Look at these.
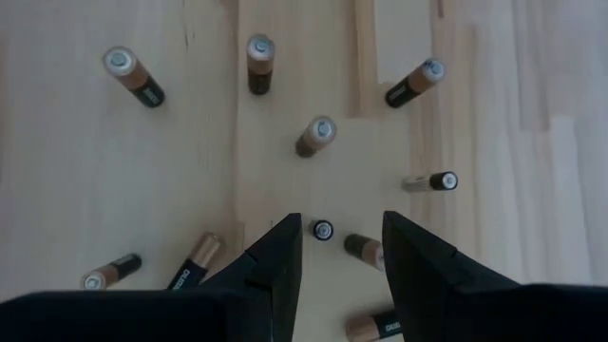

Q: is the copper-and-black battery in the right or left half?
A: left
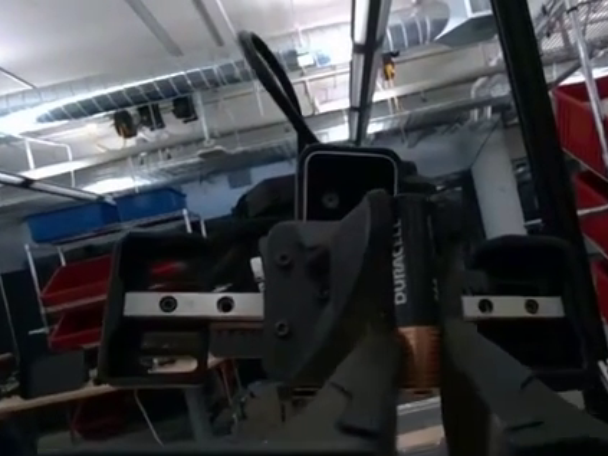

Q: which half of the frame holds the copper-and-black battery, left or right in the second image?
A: right
